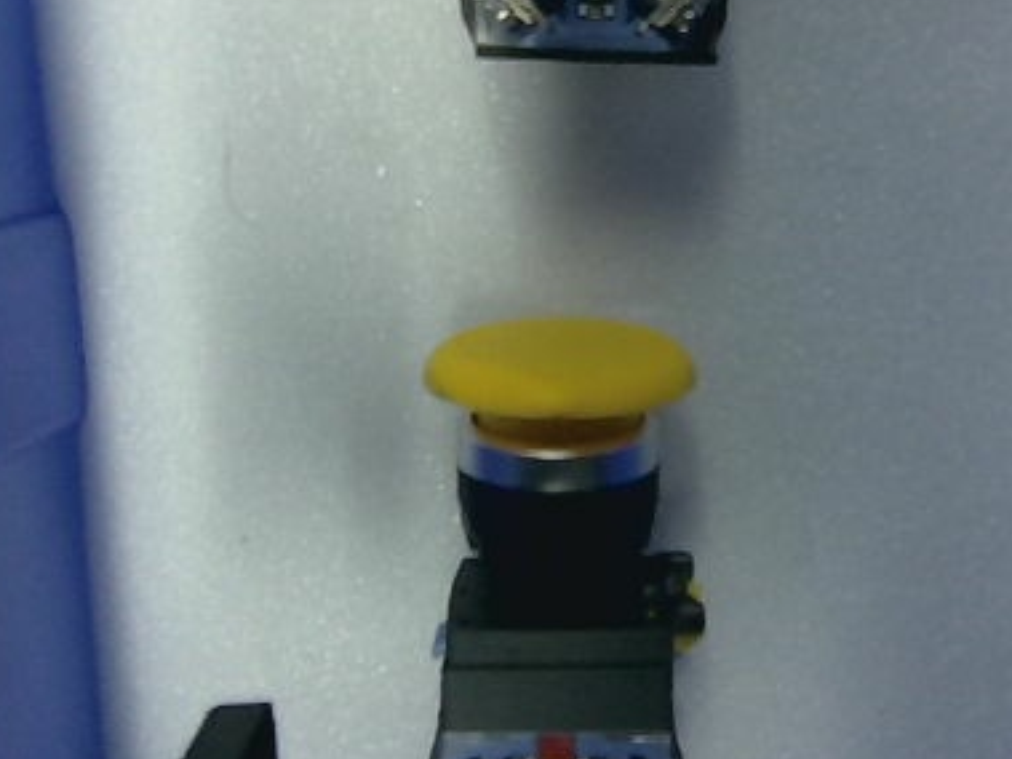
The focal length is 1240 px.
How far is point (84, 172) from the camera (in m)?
0.204
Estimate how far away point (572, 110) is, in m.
0.204
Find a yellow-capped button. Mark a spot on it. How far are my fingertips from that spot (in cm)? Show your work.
Where the fingertips would meet: at (666, 726), depth ≈ 16.0 cm
Yellow-capped button: at (538, 370), depth ≈ 18.0 cm
Forward = object depth - fingertip depth = 18.0 - 16.0 = 2.0 cm
Right of the fingertips ≈ -1.7 cm
Down from the fingertips ≈ -4.5 cm
Straight-line distance = √(forward² + right² + down²) = √(2.0² + (-1.7)² + (-4.5)²) = 5.2 cm
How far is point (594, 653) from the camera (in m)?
0.178
